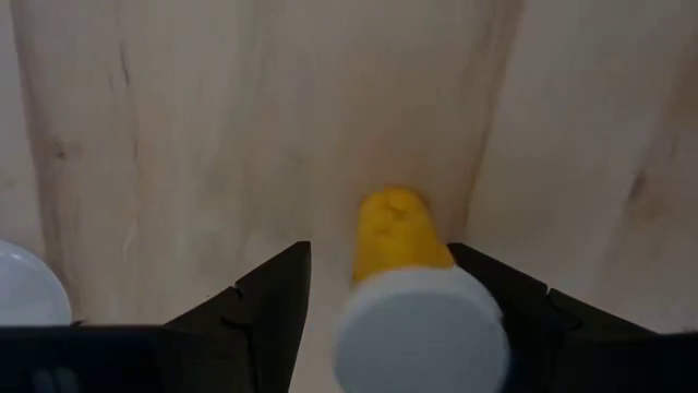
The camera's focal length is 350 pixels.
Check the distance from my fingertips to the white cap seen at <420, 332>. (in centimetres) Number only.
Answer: 5.7
